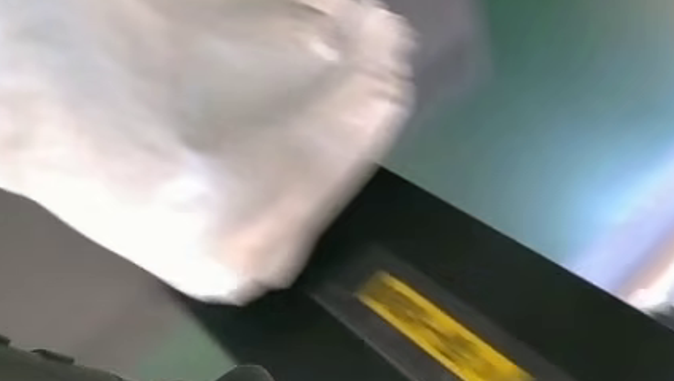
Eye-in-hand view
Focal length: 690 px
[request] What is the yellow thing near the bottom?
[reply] It looks like a yellow label with blurred dark markings.
[request] Roughly how far is the spot at pixel (307, 80) from the yellow label at (442, 335) in the actual scene (centimetres)? A rough figure will do. Leave out the unit.
[reply] 13
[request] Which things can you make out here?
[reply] A blurry whitish object, a black bar, a yellow label, a greenish surface and some dark parts along the bottom left edge.
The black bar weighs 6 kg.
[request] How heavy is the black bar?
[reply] 6 kg
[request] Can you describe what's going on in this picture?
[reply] A blurry, pale, whitish object covers the upper left, overlapping a long black bar that runs diagonally toward the lower right. The bar has a yellow strip with dark markings on it. Behind them is a greenish surface with a bright glare on the right side.
[request] Guess how far the spot at pixel (306, 189) is from the lens. Use centimetres. A rough figure will do. Leave out the unit.
[reply] 32
